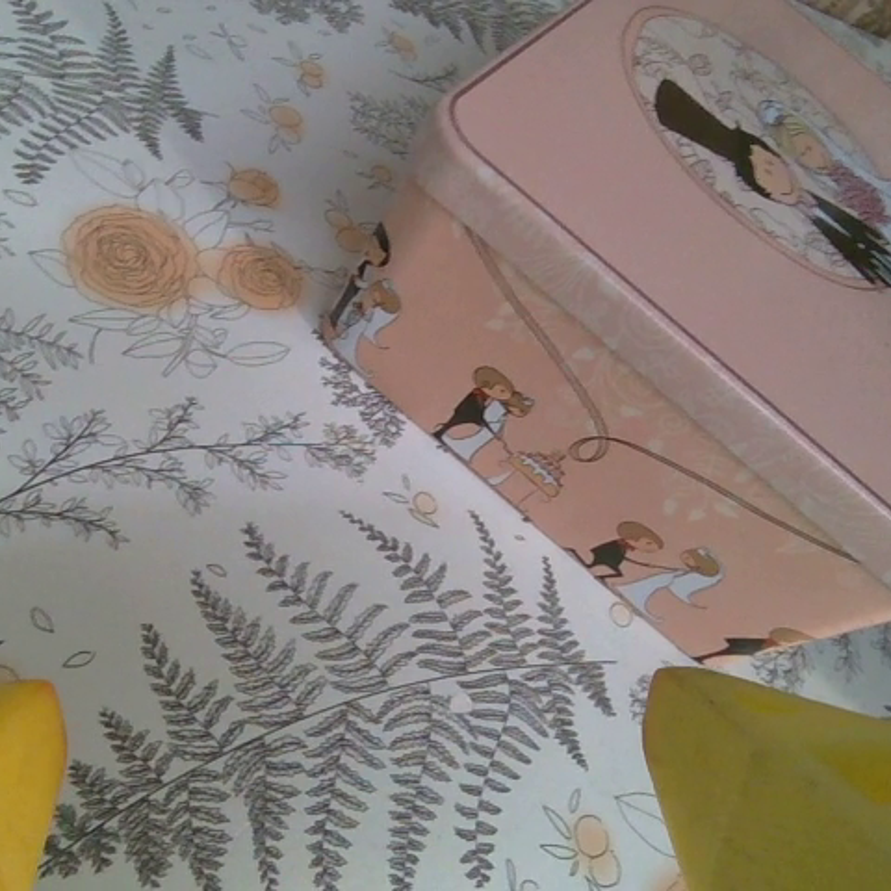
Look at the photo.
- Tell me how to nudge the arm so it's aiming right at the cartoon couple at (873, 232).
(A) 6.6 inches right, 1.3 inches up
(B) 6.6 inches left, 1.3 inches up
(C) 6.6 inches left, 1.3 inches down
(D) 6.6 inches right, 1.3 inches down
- A
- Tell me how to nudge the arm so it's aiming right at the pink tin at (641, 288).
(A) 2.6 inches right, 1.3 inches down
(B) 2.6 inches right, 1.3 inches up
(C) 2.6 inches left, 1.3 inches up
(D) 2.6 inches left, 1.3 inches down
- B
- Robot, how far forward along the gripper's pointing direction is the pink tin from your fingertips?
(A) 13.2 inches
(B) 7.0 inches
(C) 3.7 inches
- C
